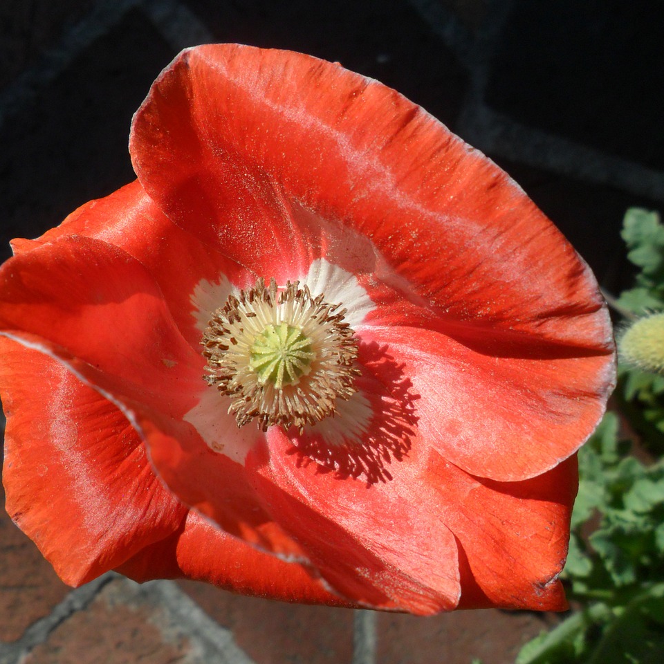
Operator: how wide the flower center near [279, 355] is?
Robot: 21 millimetres.
Operator: I'm wondering how far the yellow-green stigma disc near [281, 355] is from the red poppy flower near [301, 355].
Robot: 3 millimetres.
Operator: The poppy petal near [386, 232]: how long?
Robot: 65 millimetres.
